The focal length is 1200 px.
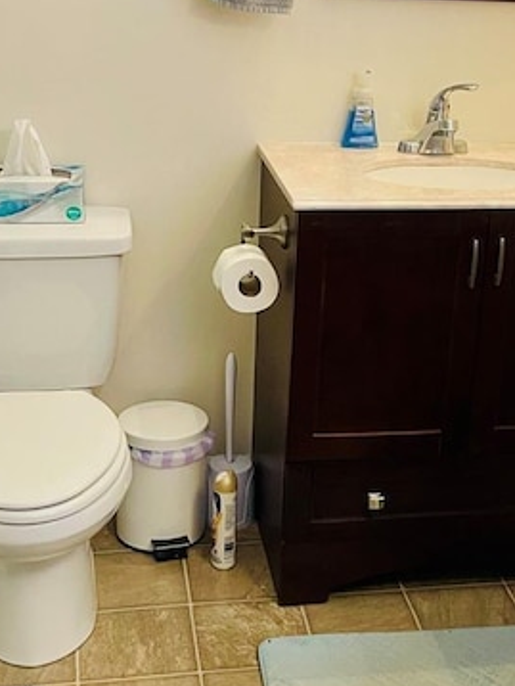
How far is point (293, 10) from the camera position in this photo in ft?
8.95

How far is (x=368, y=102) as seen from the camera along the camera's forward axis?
110 inches

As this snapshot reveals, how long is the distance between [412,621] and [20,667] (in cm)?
84

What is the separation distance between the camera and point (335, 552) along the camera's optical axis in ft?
8.86

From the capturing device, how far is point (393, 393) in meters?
2.55

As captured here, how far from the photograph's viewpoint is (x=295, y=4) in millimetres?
2726

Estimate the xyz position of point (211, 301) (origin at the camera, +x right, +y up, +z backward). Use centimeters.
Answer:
(-11, 10, -296)

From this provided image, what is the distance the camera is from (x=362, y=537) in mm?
2690

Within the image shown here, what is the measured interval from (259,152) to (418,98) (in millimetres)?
405

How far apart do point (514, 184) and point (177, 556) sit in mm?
1183

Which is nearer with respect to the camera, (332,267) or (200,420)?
(332,267)

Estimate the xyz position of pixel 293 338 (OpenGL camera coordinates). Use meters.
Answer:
(0.08, 0.01, -2.47)

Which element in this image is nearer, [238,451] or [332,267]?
[332,267]

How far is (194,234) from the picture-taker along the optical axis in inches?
114

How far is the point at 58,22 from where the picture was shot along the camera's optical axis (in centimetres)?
267

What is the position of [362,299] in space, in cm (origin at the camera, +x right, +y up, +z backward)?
(22, 9, -246)

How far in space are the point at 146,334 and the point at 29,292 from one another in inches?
15.4

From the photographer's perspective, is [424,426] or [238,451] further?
[238,451]

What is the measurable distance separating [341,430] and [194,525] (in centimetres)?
54

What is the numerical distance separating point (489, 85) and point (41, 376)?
1261 mm

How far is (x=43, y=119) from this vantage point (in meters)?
2.74
